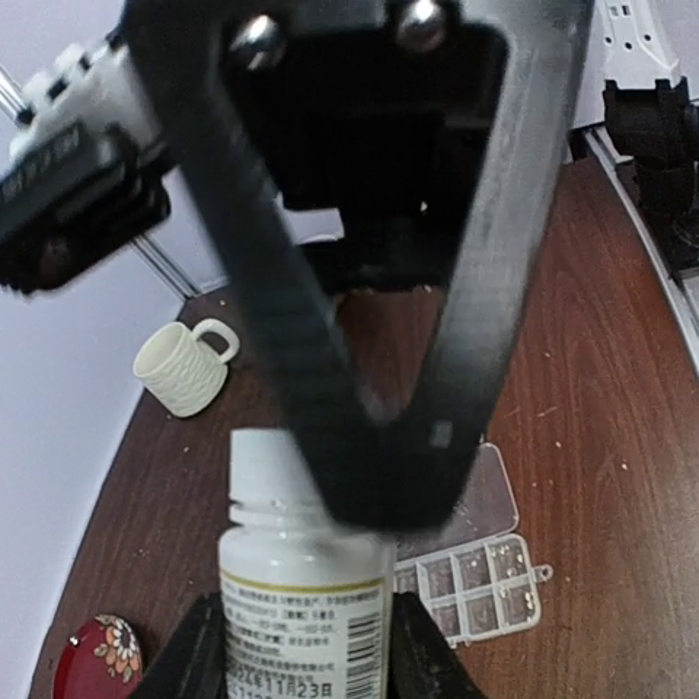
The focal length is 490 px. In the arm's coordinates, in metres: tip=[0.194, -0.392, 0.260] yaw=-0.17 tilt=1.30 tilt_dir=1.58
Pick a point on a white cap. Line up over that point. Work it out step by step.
White cap: at (270, 472)
Where the gripper would land: (307, 618)
Gap right in the image: about 0.014 m (as if seen from straight overhead; perspective puts the point's pixel left of the landing spot)
Gap up in the image: about 0.014 m
Image right, in the arm's axes = (cos(yaw), sin(yaw)) = (cos(-0.17), sin(-0.17)) = (0.986, -0.169)
Image up, in the arm's axes = (-sin(yaw), cos(yaw)) = (0.169, 0.986)
Move = gap right * image right + gap up * image up = 0.014 * (0.986, -0.169) + 0.014 * (0.169, 0.986) = (0.016, 0.011) m
Target = tip + move = (0.194, -0.392) + (0.016, 0.011) = (0.210, -0.381) m
Length of the move = sqrt(0.016^2 + 0.011^2) = 0.019 m
Lined up before the move (within 0.02 m)? 0.019 < 0.02, so yes
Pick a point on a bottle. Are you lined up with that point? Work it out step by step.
Bottle: at (306, 583)
Where the gripper would land: (307, 618)
Gap right in the image: about 0.015 m
Gap up in the image: about -0.003 m
Image right, in the arm's axes = (cos(yaw), sin(yaw)) = (cos(-0.17), sin(-0.17)) = (0.986, -0.169)
Image up, in the arm's axes = (-sin(yaw), cos(yaw)) = (0.169, 0.986)
Move = gap right * image right + gap up * image up = 0.015 * (0.986, -0.169) + (-0.003) * (0.169, 0.986) = (0.014, -0.005) m
Target = tip + move = (0.194, -0.392) + (0.014, -0.005) = (0.208, -0.397) m
Length of the move = sqrt(0.014^2 + (-0.005)^2) = 0.015 m
Lined up (within 0.02 m)? 0.015 < 0.02, so yes
